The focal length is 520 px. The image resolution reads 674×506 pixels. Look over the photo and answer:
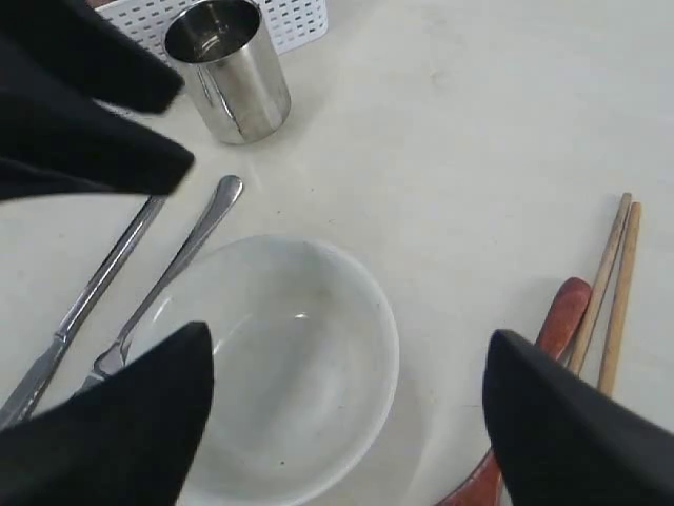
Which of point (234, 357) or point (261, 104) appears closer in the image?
point (234, 357)

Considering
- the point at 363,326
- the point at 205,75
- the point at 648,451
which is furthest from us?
the point at 205,75

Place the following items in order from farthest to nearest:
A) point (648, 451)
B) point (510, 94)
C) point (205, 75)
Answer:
point (510, 94)
point (205, 75)
point (648, 451)

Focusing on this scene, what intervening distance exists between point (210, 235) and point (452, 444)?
197mm

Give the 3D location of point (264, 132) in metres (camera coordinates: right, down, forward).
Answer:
(-0.051, -0.071, 0.370)

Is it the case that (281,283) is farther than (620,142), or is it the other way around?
(620,142)

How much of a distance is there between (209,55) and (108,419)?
32.8 cm

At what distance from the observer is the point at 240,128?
36.1 centimetres

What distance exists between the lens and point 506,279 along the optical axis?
294 mm

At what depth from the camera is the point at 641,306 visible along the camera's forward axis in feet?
0.89

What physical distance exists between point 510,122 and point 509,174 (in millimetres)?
43

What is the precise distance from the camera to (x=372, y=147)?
14.25 inches

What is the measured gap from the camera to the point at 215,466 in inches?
9.89

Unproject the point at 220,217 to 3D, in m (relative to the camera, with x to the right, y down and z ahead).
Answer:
(-0.078, -0.010, 0.352)

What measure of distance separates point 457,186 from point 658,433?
0.26 meters

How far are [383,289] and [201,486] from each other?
139 millimetres

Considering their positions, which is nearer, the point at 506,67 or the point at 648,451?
the point at 648,451

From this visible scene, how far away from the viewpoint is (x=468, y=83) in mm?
375

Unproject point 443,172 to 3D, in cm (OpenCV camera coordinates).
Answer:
(7.0, -3.9, 33.9)

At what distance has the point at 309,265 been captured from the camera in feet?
0.89

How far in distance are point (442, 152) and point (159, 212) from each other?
20.0cm

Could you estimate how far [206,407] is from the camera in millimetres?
117

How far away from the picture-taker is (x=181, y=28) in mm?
343
